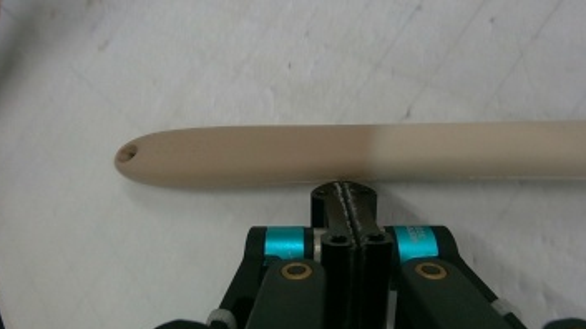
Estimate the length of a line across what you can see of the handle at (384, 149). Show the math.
True span ≈ 1.4 cm
Opposite edges: (384, 125), (385, 180)
Apparent span = √((385 - 384)² + (180 - 125)²) = 55 px
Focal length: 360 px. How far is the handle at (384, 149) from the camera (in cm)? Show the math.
Distance = focal length × true span / apparent span = 360 × 1.4 / 55 = 9.2 cm
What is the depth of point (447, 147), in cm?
9.5
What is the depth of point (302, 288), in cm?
6.5
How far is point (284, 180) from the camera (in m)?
0.105
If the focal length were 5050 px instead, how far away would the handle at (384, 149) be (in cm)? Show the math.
Distance = focal length × true span / apparent span = 5050 × 1.4 / 55 = 128.5 cm
